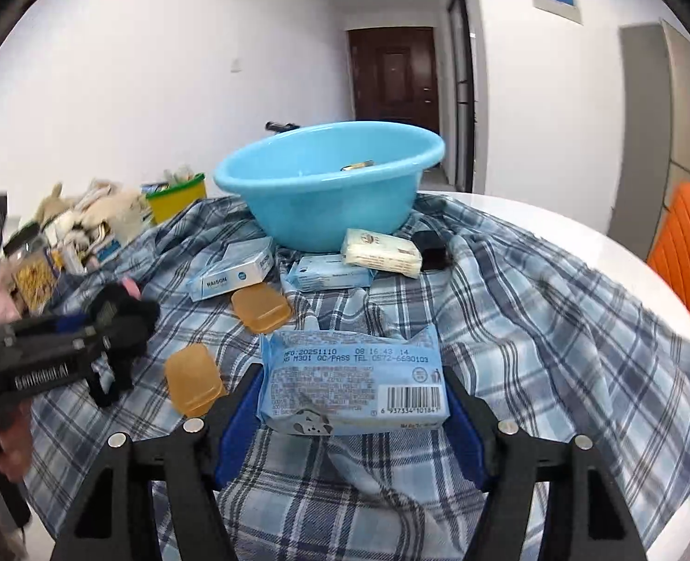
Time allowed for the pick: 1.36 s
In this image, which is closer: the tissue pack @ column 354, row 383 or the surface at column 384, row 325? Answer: The tissue pack @ column 354, row 383
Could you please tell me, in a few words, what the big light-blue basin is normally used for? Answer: Washing or holding things
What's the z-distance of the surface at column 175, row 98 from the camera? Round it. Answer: 79 centimetres
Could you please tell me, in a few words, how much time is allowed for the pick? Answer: 1.36 s
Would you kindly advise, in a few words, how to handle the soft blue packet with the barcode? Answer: Grip gently, avoid crushing it
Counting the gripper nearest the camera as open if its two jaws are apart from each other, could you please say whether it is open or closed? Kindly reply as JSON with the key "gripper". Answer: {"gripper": "open"}
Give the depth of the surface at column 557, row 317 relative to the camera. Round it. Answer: 20 centimetres
